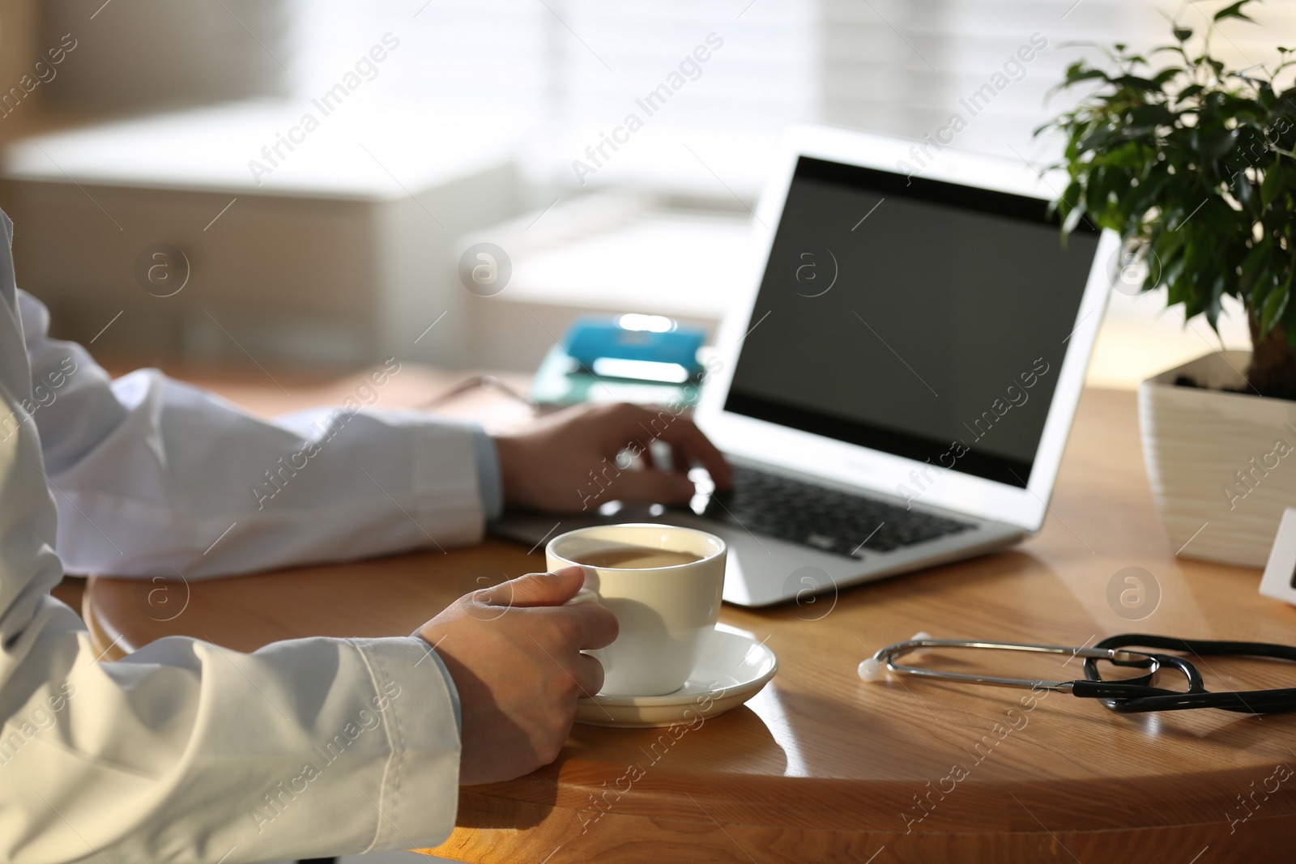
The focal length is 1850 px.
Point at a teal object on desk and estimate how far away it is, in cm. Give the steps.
Location: (622, 363)
Endpoints: (535, 372), (697, 355)
Apparent size = √((697 - 535)² + (372 - 355)²) = 163 px
True size ≈ 13.6 cm
Depth = focal length × true size / apparent size = 1850 × 13.6 / 163 = 154.4 cm
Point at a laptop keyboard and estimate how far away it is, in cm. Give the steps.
Location: (822, 514)
Endpoints: (713, 496), (969, 527)
Apparent size = √((969 - 713)² + (527 - 496)²) = 258 px
True size ≈ 17.2 cm
Depth = focal length × true size / apparent size = 1850 × 17.2 / 258 = 123.3 cm
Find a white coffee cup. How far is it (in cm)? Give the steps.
Location: (648, 602)
Endpoints: (622, 525), (677, 689)
Apparent size = √((677 - 622)² + (689 - 525)²) = 173 px
True size ≈ 9.0 cm
Depth = focal length × true size / apparent size = 1850 × 9.0 / 173 = 96.2 cm
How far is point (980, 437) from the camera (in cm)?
126.8
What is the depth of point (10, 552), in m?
0.893
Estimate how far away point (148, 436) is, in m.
1.169
